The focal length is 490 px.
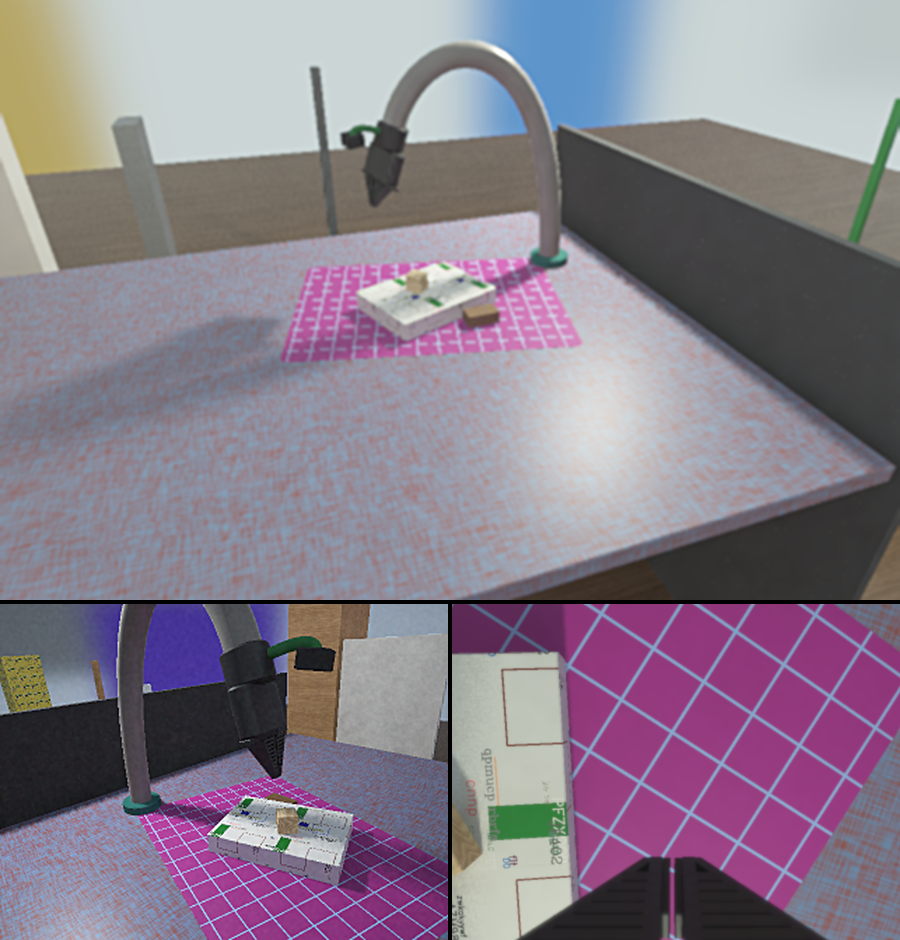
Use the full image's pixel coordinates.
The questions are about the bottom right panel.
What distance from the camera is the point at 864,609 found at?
321 mm

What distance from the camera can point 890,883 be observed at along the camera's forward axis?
1.117 ft

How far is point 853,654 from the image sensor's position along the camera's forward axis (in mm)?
322

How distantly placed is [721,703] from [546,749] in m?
0.116

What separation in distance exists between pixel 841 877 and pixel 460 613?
30.0 centimetres

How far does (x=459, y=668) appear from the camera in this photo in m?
0.262

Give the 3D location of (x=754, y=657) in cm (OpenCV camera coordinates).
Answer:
(5.1, -7.4, 31.5)

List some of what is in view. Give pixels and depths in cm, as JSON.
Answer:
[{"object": "box", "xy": [491, 776], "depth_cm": 26.9}]

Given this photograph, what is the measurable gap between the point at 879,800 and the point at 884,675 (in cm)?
8.4

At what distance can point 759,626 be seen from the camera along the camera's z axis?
1.030 feet

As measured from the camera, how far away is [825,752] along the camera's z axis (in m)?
0.326

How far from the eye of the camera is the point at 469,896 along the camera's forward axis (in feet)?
0.896

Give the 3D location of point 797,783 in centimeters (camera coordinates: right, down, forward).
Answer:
(8.2, 0.8, 32.6)

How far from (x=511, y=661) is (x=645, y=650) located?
0.084 meters

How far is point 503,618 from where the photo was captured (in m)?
0.296
